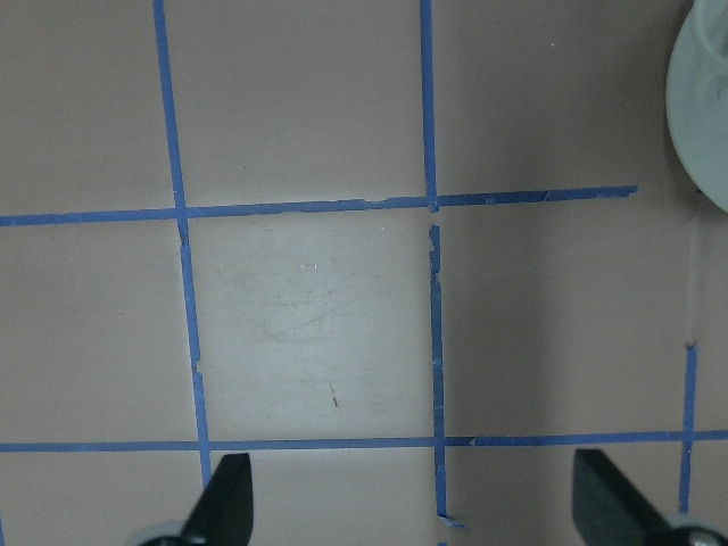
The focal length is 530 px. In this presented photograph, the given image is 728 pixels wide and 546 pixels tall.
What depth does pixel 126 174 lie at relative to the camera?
496 millimetres

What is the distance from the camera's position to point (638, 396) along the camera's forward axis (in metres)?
0.504

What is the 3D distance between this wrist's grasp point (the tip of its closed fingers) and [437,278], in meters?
0.344

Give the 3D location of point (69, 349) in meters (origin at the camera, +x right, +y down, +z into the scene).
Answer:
(-0.298, 0.075, 0.529)

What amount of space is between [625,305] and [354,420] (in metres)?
0.280

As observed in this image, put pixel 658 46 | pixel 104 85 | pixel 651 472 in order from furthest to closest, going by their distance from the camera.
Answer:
pixel 651 472 > pixel 104 85 > pixel 658 46

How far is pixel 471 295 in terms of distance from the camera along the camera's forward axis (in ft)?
1.629

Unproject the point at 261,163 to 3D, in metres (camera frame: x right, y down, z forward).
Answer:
(-0.098, -0.103, 0.487)

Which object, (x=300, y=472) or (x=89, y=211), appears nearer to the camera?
(x=89, y=211)

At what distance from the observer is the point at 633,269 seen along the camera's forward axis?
48.4 centimetres

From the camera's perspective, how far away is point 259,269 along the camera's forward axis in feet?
1.654

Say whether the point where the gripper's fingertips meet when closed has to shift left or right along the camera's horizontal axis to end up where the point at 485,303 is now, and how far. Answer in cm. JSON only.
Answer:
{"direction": "right", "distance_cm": 9.9}

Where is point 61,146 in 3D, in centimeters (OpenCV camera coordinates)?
(-28.7, -12.1, 49.5)

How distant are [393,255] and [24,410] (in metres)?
0.413

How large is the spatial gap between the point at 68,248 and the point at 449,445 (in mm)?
419

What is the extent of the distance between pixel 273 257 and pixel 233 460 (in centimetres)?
37.2

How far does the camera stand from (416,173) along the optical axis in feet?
1.577

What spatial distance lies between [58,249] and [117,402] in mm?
162

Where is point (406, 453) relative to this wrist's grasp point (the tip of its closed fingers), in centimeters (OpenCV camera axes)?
(2.7, 12.1, 36.7)

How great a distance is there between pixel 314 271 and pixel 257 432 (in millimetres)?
177

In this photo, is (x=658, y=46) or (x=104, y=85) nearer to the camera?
(x=658, y=46)

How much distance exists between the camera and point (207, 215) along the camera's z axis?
498mm

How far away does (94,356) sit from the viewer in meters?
0.529

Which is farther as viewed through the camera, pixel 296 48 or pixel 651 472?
pixel 651 472

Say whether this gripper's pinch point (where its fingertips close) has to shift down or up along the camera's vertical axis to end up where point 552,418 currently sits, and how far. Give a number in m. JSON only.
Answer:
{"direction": "down", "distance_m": 0.081}

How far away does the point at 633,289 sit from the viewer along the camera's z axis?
1.599 ft

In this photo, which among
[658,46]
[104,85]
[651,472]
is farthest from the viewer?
[651,472]
